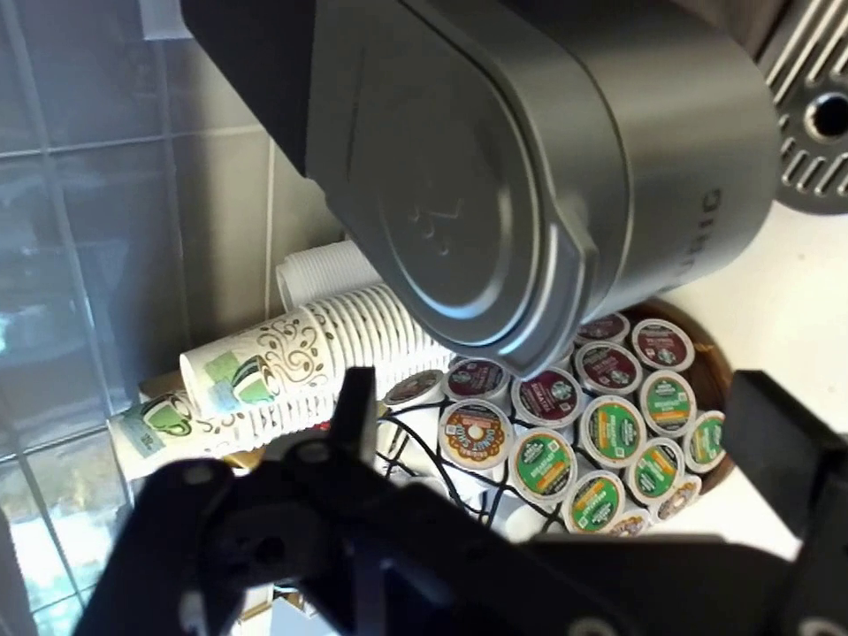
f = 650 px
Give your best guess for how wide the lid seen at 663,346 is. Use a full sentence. Measured across, the lid seen at 663,346 comes to 2.0 in.
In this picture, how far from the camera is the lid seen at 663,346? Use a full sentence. The depth of the lid seen at 663,346 is 20.1 in.
